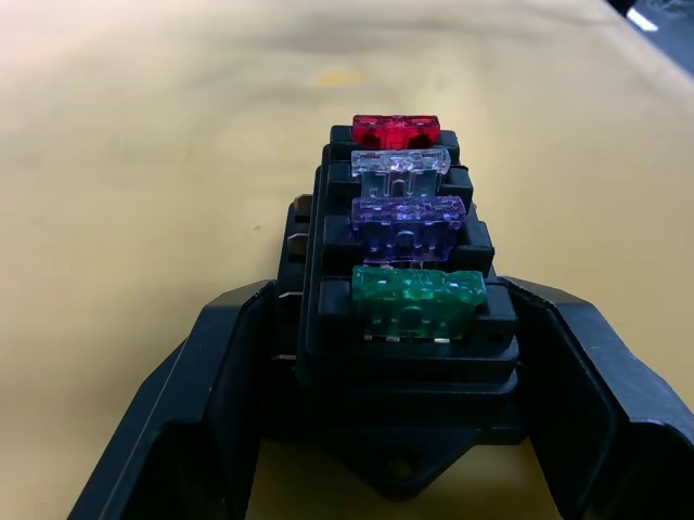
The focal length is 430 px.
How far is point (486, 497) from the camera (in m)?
0.080
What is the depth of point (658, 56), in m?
0.224
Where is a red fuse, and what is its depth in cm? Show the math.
Position in the image: (396, 130)
Edges: (352, 132), (439, 132)
Size in the image = 439 - 352 = 87 px
True size: about 2.1 cm
Depth = focal length * true size / size in the image = 430 * 2.1 / 87 = 10.4 cm
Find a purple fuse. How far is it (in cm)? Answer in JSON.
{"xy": [409, 222], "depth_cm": 7.5}
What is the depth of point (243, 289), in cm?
8.6
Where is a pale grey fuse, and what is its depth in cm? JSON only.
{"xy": [400, 167], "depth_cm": 8.7}
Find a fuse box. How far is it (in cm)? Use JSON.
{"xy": [407, 359], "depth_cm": 6.8}
